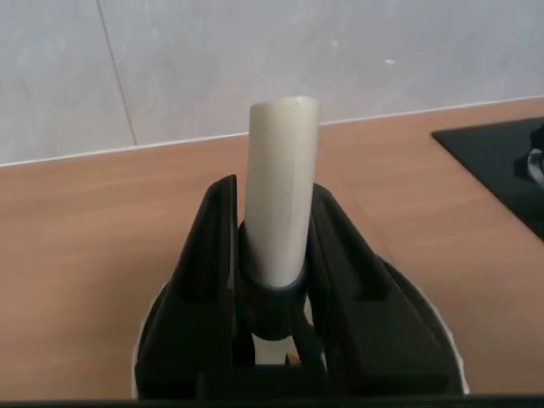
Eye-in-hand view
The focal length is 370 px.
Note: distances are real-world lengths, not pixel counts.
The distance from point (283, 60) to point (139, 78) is 23.1 cm.
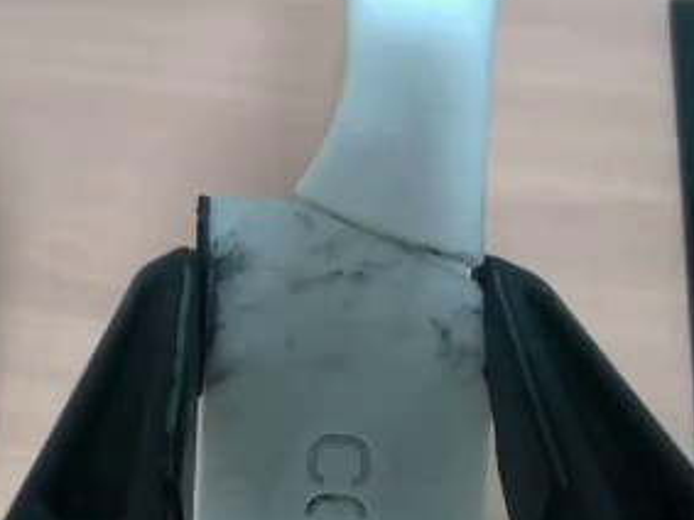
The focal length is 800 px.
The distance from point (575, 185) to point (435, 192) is 34.9 cm.
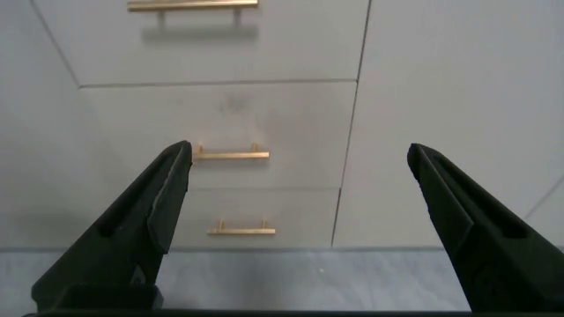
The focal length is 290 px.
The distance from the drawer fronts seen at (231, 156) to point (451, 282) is 65.8 cm.
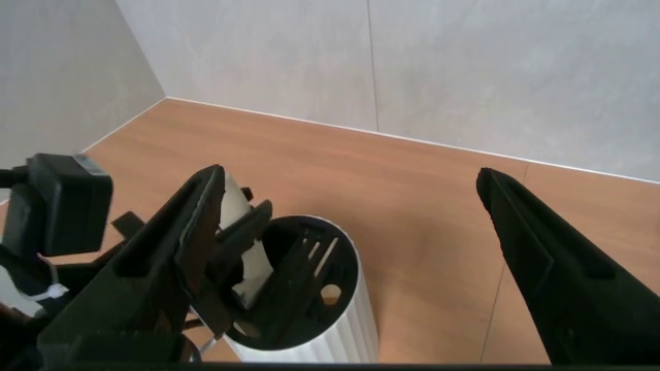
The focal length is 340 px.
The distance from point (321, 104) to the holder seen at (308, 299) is 61.8 cm.
